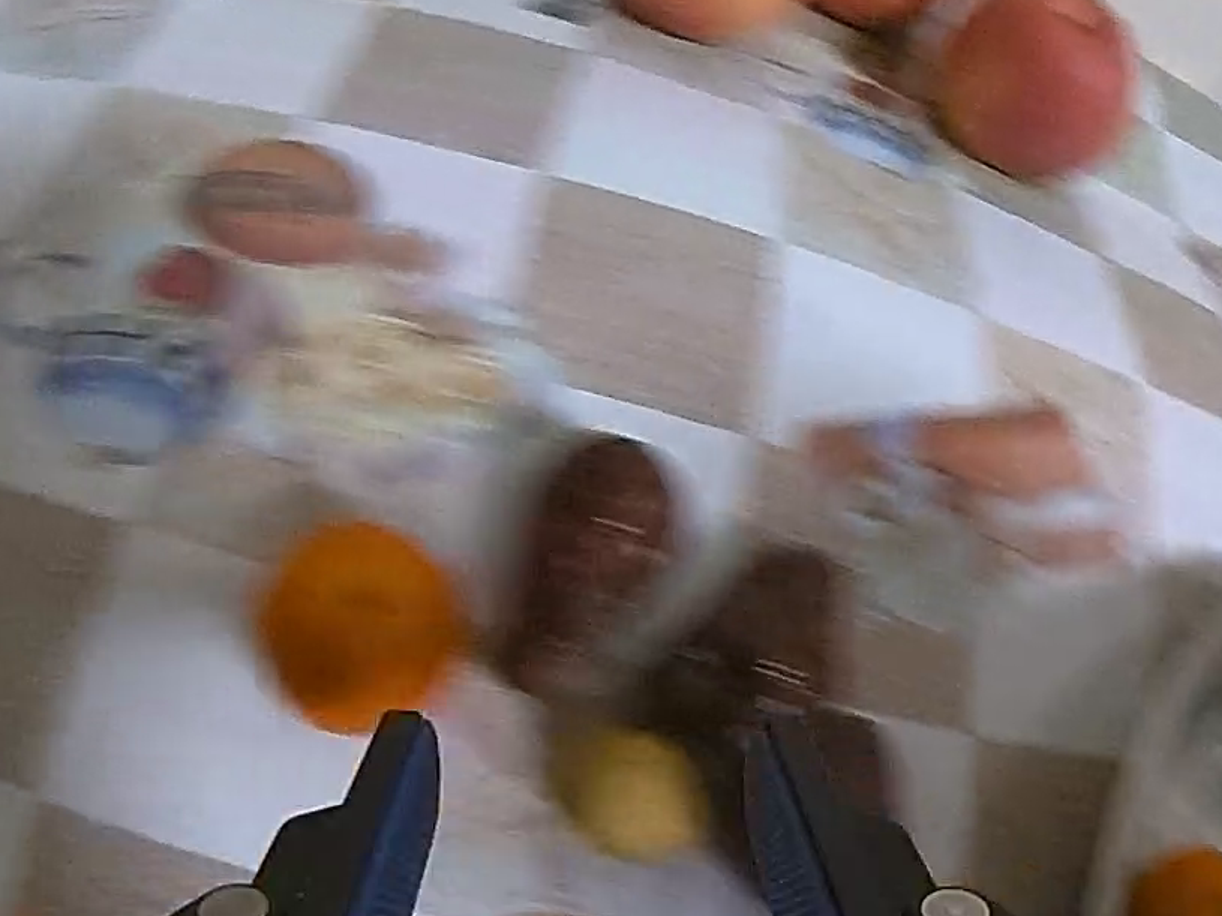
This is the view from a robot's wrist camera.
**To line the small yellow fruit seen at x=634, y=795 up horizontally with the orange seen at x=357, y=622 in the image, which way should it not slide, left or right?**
right

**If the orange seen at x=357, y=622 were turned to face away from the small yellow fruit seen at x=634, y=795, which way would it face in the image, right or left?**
left

